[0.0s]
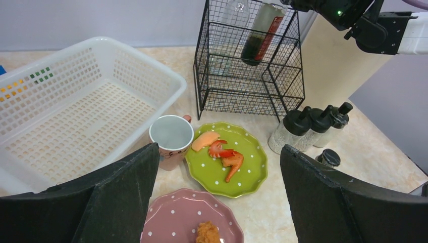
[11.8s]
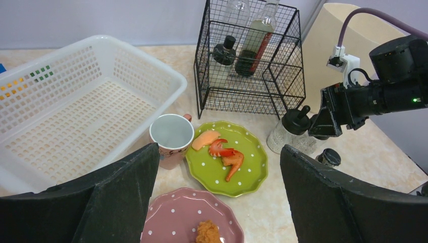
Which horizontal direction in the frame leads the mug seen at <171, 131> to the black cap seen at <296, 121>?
right
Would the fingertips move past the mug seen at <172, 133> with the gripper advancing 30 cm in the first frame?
yes
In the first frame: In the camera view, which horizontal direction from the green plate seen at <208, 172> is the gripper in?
right
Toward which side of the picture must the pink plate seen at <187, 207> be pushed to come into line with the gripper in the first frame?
right
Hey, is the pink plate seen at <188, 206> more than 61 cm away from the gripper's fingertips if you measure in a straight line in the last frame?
no
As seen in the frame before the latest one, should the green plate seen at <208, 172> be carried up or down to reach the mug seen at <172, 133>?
up
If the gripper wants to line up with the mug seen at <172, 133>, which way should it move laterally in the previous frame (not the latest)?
left
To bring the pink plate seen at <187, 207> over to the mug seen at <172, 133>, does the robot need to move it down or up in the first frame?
up
